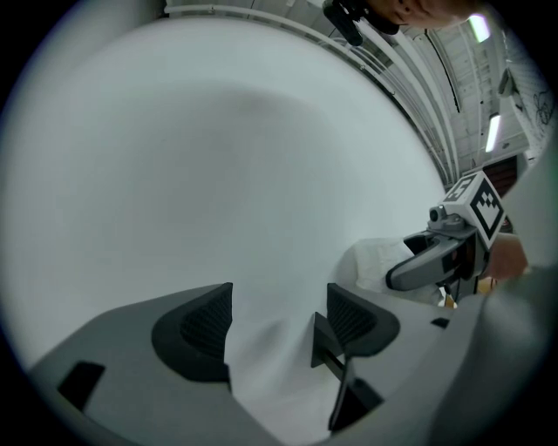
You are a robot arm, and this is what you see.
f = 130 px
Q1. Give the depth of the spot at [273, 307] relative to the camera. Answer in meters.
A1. 0.125 m

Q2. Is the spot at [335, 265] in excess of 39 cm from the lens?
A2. no

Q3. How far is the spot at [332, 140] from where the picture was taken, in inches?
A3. 8.1 in

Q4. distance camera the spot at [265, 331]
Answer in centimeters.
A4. 11.6 cm

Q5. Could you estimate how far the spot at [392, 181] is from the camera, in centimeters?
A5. 26.2 cm

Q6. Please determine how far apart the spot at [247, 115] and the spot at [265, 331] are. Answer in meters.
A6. 0.273 m

